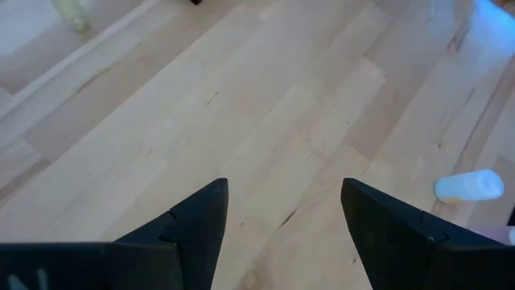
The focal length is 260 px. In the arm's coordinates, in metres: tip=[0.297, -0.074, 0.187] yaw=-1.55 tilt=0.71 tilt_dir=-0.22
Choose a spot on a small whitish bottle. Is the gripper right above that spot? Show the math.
Small whitish bottle: at (478, 185)
Where the gripper would land: (235, 222)
Error right in the image ≈ 0.254 m
Error up in the image ≈ 0.034 m
Image right, in the arm's axes = (cos(yaw), sin(yaw)) = (cos(-1.55), sin(-1.55)) = (0.021, -1.000)
Image up, in the arm's axes = (-sin(yaw), cos(yaw)) = (1.000, 0.021)
Move = error right × image right + error up × image up = 0.254 × (0.021, -1.000) + 0.034 × (1.000, 0.021) = (0.039, -0.253) m
Goal = tip + move = (0.297, -0.074) + (0.039, -0.253) = (0.336, -0.327) m
Distance to move = √(0.039² + (-0.253)²) = 0.256 m
Lined up (within 0.02 m)? 0.256 ≥ 0.02, so no
